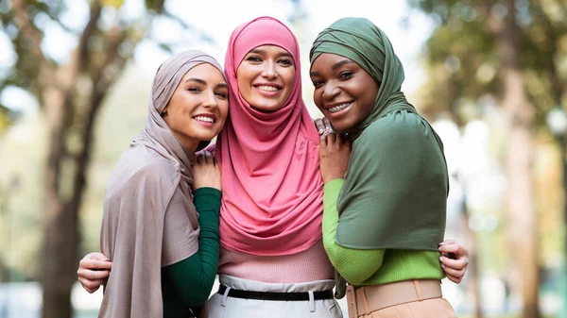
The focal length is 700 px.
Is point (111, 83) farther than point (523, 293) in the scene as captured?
No

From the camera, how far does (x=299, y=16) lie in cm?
905

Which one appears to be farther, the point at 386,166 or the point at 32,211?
the point at 32,211

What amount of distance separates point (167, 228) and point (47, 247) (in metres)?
6.51

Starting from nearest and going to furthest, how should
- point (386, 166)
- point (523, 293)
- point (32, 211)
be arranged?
point (386, 166) → point (523, 293) → point (32, 211)

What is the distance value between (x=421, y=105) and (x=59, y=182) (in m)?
15.7

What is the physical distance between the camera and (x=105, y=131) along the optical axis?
124ft

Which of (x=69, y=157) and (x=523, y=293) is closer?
(x=69, y=157)

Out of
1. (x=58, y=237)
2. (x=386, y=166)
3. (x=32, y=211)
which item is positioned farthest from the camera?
(x=32, y=211)

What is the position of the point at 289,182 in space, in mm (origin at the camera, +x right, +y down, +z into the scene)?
(30, 114, 3352)

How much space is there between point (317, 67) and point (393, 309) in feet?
3.79

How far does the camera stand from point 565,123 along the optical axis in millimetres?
14594

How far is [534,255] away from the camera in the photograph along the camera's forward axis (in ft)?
39.1

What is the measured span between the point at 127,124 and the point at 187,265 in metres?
35.5

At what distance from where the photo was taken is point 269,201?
10.8 feet

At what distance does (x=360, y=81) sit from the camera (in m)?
3.19

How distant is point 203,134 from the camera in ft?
10.9

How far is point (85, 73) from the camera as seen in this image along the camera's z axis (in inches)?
440

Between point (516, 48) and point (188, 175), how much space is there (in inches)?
412

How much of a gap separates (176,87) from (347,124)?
2.75 ft

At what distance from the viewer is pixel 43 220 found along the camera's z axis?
955cm

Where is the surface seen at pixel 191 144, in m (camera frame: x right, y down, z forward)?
(-0.46, -0.07, 3.44)

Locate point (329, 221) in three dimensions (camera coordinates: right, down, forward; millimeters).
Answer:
(203, 277, 3088)
